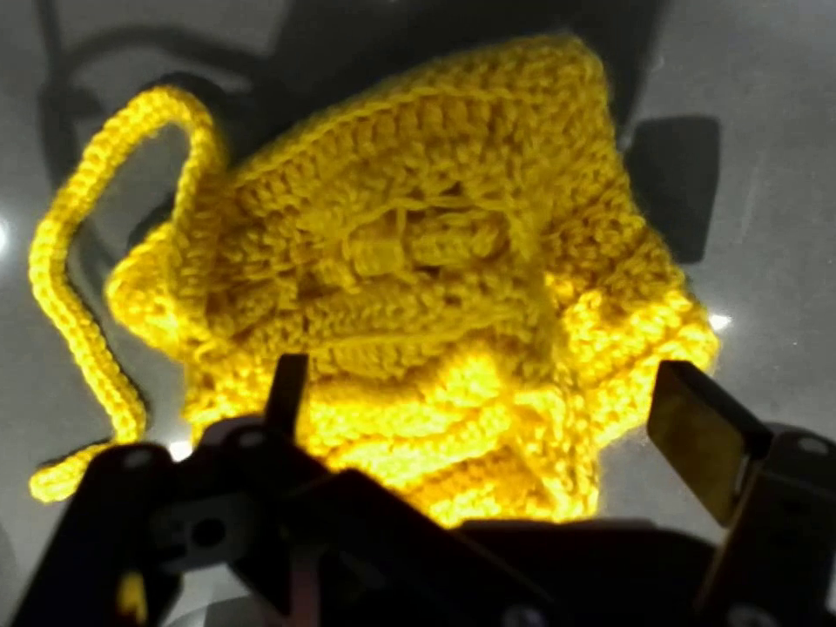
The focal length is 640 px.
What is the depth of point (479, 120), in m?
0.175
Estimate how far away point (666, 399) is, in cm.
15.4
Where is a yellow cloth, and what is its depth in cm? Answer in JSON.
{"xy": [425, 246], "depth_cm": 18.3}
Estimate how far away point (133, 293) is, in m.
0.210
